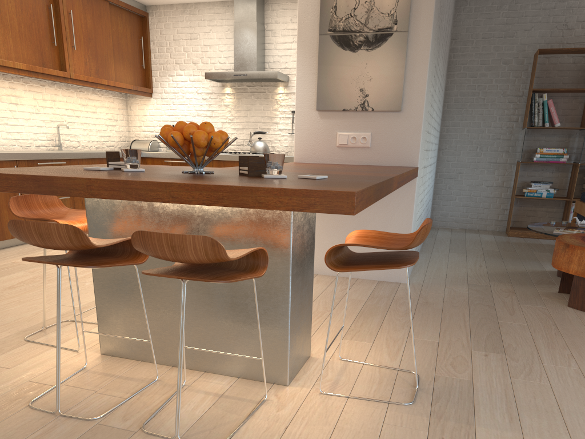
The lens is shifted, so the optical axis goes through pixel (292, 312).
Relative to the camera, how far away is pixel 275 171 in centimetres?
206

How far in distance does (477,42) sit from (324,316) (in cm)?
504

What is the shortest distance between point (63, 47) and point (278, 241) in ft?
16.3

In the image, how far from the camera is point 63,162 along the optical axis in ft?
18.0

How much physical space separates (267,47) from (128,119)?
237 cm

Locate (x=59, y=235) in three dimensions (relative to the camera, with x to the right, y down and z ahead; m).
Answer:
(-0.83, -0.27, 1.77)

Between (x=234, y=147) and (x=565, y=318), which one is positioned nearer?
(x=565, y=318)

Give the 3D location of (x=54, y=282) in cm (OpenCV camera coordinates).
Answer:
(-184, -23, 386)

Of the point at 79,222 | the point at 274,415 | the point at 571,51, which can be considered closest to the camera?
the point at 274,415

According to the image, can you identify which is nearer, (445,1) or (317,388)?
(317,388)

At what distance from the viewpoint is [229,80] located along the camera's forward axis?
21.8 ft

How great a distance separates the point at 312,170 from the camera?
9.17 feet

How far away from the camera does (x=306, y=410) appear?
208 cm

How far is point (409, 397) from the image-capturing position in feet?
7.26

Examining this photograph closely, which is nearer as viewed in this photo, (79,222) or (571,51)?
(79,222)

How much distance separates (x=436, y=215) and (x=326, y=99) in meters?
3.67

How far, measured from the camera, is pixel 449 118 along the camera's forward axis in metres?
6.62

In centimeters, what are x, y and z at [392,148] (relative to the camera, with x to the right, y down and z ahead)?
(77, -125, 381)

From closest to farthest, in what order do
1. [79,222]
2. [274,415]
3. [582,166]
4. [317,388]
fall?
1. [274,415]
2. [317,388]
3. [79,222]
4. [582,166]

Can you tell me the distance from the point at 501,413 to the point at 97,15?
642 cm

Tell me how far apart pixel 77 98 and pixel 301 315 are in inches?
222

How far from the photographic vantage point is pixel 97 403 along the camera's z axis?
6.87 ft

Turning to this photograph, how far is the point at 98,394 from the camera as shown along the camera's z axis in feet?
7.11
